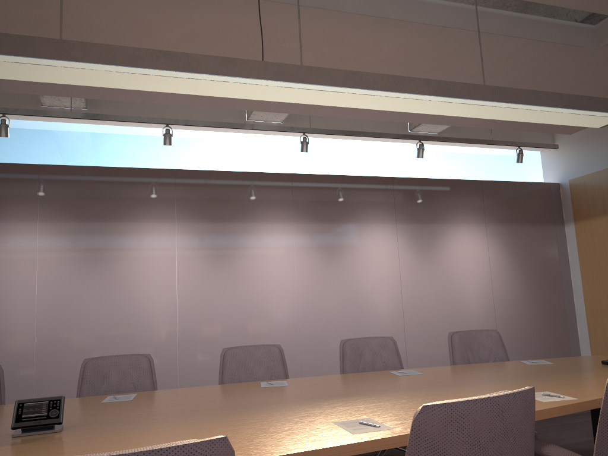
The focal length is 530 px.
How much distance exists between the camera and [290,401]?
271 centimetres

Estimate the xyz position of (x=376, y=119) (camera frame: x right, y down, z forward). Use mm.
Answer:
(750, -1117, 5430)

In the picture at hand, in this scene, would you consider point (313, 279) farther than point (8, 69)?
Yes

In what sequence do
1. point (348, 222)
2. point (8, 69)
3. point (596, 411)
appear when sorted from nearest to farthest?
point (8, 69) → point (596, 411) → point (348, 222)

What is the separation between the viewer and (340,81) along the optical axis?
2946 mm

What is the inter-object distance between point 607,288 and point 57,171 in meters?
7.78

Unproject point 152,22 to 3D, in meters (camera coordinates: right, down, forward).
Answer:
(-0.98, -1.33, 3.40)

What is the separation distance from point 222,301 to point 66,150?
8.97 feet

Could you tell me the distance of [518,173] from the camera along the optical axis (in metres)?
8.91

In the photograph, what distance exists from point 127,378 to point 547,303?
269 inches

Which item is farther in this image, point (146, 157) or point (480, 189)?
point (480, 189)

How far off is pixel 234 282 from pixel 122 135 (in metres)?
2.41

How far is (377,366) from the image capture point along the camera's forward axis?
4204mm

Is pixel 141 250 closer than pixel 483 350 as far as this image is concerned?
No

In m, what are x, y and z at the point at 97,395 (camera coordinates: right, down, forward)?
(-1.41, 1.14, 3.58)

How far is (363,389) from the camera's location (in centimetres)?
296

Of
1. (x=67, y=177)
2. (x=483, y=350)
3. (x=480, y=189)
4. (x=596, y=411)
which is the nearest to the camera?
(x=596, y=411)

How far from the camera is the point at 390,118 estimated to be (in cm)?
541

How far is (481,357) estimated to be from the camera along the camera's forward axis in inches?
175

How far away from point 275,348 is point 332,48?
229 cm

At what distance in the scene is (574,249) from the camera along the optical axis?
27.7 ft

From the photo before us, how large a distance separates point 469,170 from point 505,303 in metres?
2.20

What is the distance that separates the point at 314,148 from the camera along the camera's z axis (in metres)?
7.75
